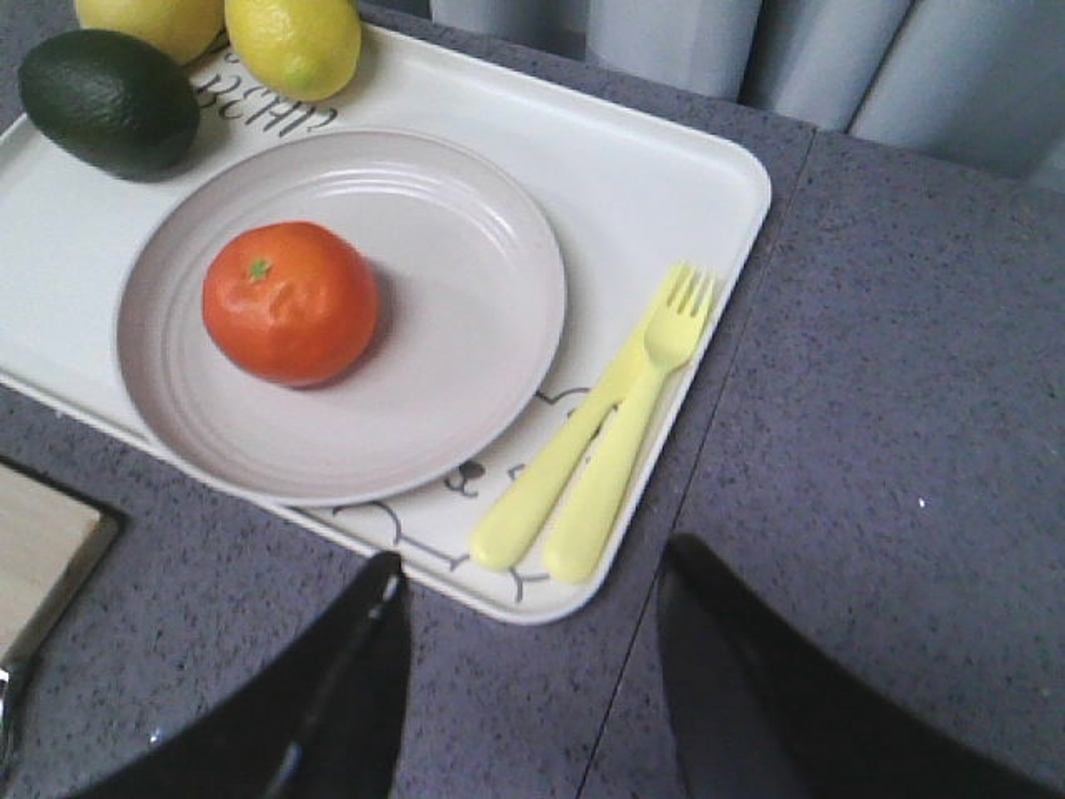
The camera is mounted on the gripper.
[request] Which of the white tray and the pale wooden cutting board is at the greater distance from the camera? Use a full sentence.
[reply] From the camera's viewpoint, the farther of the white tray and the pale wooden cutting board is the white tray.
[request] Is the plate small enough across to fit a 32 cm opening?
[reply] Yes.
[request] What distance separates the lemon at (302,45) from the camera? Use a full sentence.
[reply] From where the picture was taken, the lemon at (302,45) is about 40.5 cm away.
